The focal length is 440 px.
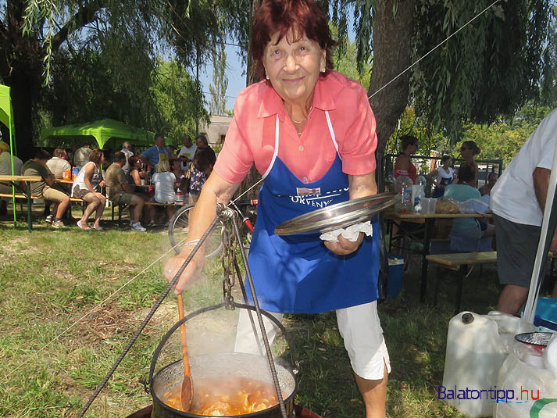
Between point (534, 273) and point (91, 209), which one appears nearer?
point (534, 273)

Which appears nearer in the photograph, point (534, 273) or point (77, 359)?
point (534, 273)

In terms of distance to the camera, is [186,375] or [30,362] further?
[30,362]

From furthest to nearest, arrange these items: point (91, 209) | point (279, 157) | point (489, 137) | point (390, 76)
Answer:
point (489, 137) > point (91, 209) > point (390, 76) > point (279, 157)

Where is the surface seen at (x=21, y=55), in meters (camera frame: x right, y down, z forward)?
(-6.64, -3.97, 11.32)

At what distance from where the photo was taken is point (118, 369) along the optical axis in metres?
2.84

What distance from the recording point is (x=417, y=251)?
16.7 feet

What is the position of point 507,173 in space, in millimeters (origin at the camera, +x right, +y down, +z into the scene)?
(1470, -226, 2889)

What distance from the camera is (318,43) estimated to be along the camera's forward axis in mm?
1655

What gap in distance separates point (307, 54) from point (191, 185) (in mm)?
6123

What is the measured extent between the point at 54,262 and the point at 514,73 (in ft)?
22.4

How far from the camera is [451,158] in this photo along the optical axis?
11.7m

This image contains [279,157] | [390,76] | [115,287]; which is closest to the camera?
[279,157]

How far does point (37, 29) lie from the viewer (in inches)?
383

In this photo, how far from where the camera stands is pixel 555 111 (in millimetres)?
2561

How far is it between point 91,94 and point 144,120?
1.81 meters

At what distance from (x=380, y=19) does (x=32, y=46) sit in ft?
32.4

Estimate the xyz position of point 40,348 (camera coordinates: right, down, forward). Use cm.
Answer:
(-164, 96, 303)

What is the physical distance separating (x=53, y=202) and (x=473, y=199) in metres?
7.24

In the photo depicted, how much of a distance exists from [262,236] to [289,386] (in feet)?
2.08

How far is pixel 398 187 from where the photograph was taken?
18.0 ft

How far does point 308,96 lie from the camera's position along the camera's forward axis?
1.75 metres

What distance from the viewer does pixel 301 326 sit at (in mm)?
3701
